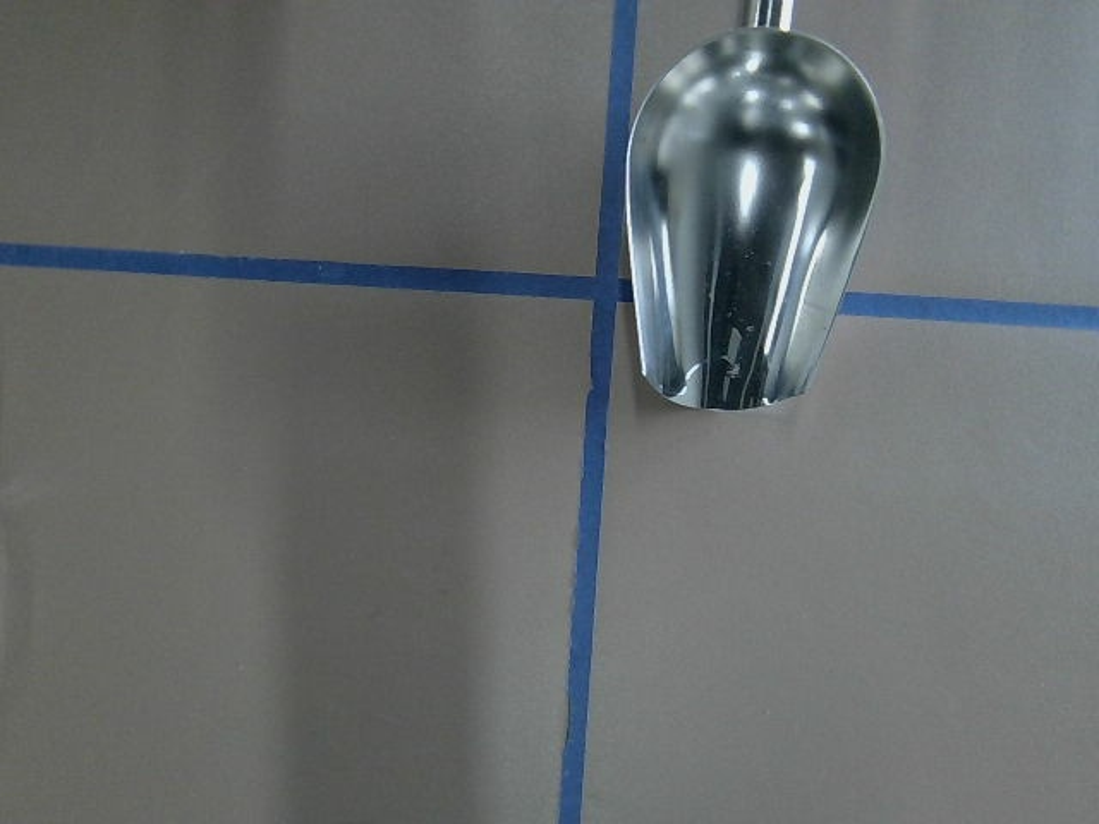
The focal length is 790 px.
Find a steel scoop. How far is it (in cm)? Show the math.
Pixel: (752, 224)
Endpoints: (625, 205), (871, 205)
Span in the image = 871 - 625 = 246 px
Physical span ≈ 9.3 cm
Distance = focal length × physical span / span in the image = 790 × 9.3 / 246 = 29.9 cm
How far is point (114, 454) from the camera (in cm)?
35.5
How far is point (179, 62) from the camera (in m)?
0.349
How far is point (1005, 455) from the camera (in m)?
0.343
